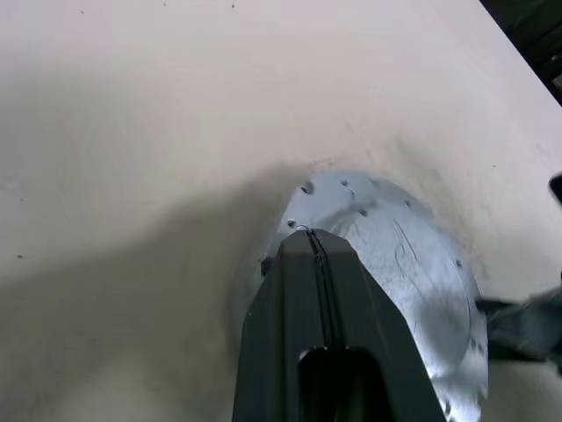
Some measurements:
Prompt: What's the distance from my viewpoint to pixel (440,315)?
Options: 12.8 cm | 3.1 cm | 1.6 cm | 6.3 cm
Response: 12.8 cm

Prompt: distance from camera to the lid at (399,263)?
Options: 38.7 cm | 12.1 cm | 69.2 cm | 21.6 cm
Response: 12.1 cm

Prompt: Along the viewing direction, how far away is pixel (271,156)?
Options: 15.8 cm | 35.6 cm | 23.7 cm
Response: 15.8 cm

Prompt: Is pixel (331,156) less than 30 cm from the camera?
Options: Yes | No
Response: Yes

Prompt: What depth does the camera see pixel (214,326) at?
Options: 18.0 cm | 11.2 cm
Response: 11.2 cm

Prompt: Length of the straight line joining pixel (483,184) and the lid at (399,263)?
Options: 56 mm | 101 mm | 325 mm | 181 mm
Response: 181 mm

